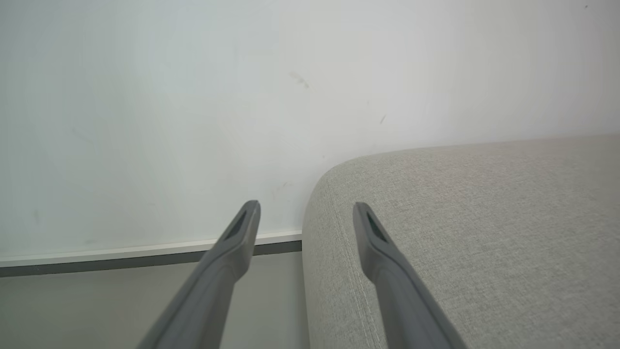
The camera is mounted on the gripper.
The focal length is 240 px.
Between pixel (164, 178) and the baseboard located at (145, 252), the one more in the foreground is pixel (164, 178).
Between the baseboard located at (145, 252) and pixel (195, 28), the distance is 20.9 inches.
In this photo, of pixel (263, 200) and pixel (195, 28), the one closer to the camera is pixel (195, 28).
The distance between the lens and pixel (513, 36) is 16.0 inches.
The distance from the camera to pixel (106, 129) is 16.9 inches.
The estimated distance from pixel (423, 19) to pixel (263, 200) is 18.3 inches.
